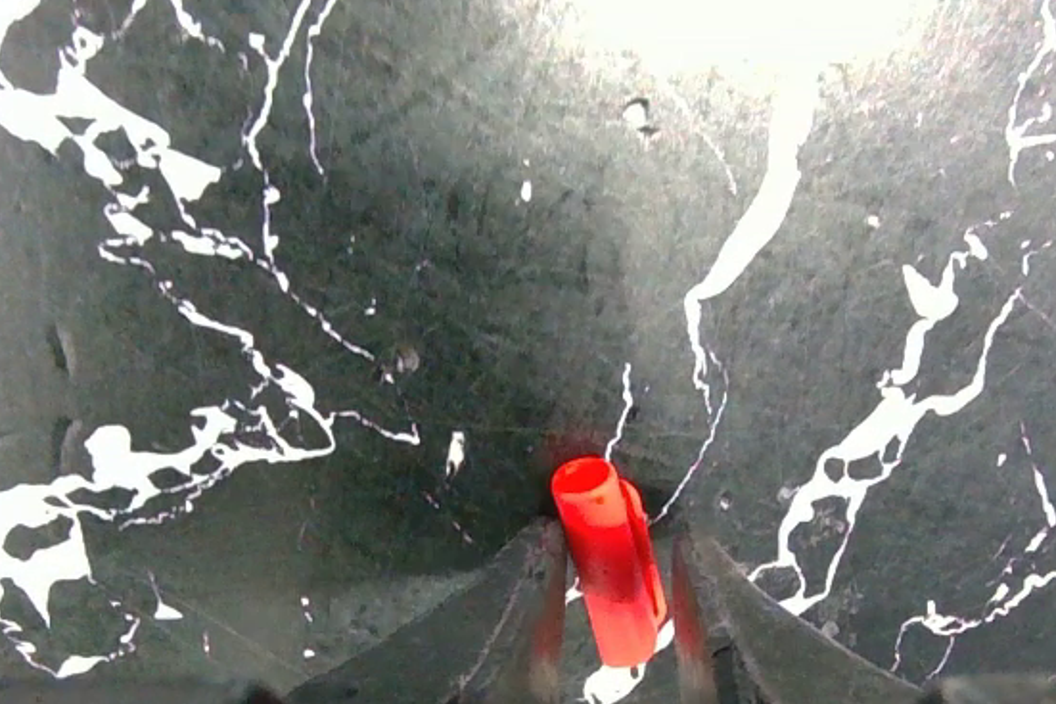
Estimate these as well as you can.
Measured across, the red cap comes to 13 mm.
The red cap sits 135 mm from the camera.
